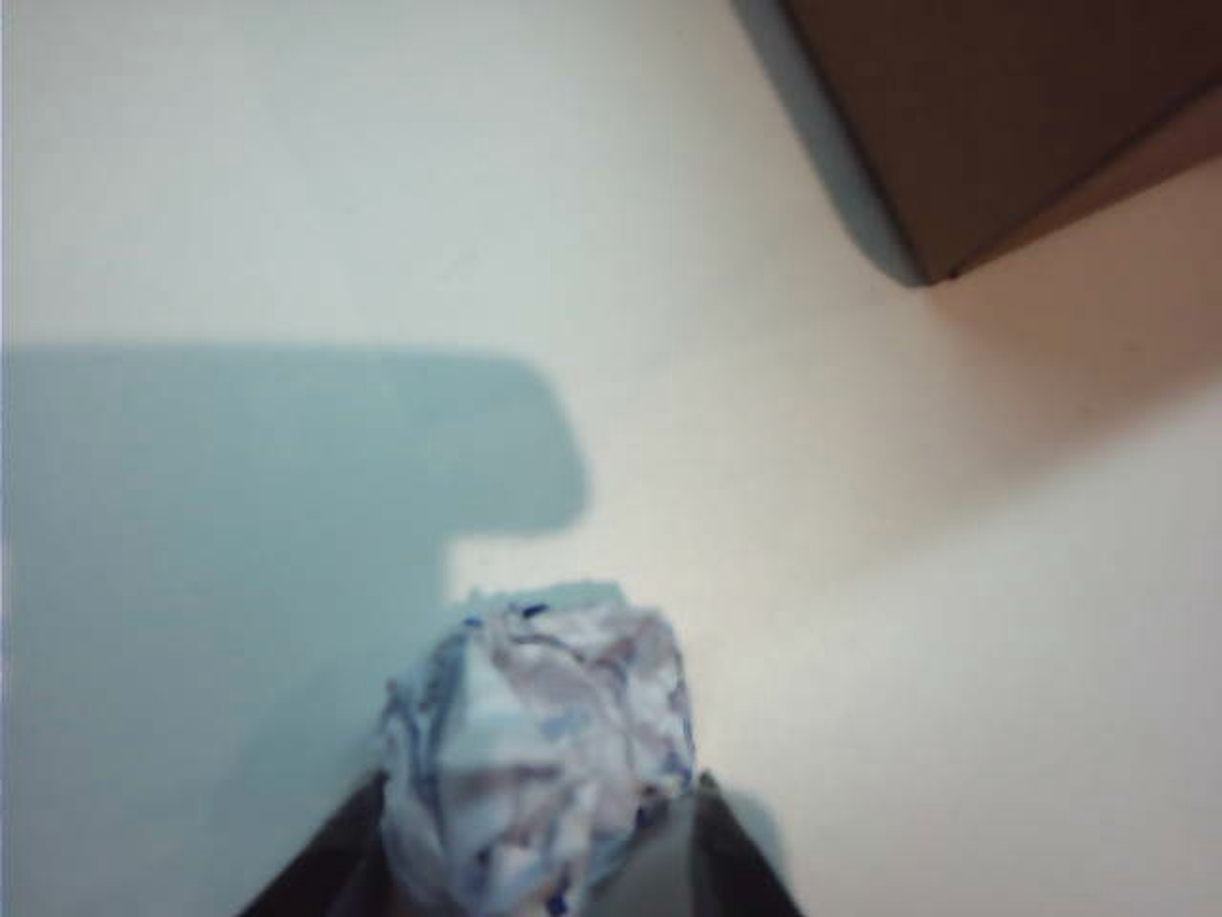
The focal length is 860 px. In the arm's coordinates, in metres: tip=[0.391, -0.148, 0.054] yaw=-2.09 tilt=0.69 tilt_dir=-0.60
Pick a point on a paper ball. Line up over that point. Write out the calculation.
Paper ball: pixel (539, 734)
Spot straight below the gripper: (542, 808)
Gap right in the image ~ -0.001 m
Gap up in the image ~ 0.008 m
Image right, in the arm's axes = (cos(yaw), sin(yaw)) = (cos(-2.09), sin(-2.09)) = (-0.496, -0.868)
Image up, in the arm's axes = (-sin(yaw), cos(yaw)) = (0.868, -0.496)
Move = gap right * image right + gap up * image up = -0.001 * (-0.496, -0.868) + 0.008 * (0.868, -0.496) = (0.007, -0.003) m
New position = tip + move = (0.391, -0.148) + (0.007, -0.003) = (0.398, -0.151) m
Length of the move = sqrt(0.007**2 + (-0.003)**2) = 0.008 m
Already lined up (within 0.02 m)? 0.008 < 0.02, so yes
